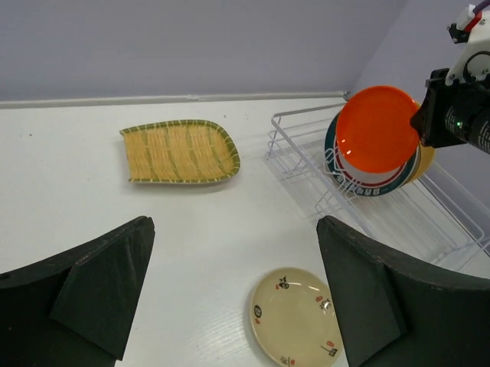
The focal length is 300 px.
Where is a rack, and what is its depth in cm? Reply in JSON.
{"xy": [417, 219], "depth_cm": 67.3}
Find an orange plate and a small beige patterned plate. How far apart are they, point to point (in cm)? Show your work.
Orange plate: at (377, 138), depth ≈ 54.1 cm
Small beige patterned plate: at (295, 326), depth ≈ 44.1 cm
Offset in the image plane ≈ 33.9 cm
Depth offset = 54.1 − 44.1 = 10.0 cm
Distance = √(offset in the image plane² + depth offset²) = √(33.9² + 10.0²) = 35.3 cm
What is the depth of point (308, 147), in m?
0.729
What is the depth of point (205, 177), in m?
0.552
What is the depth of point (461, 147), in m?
0.733
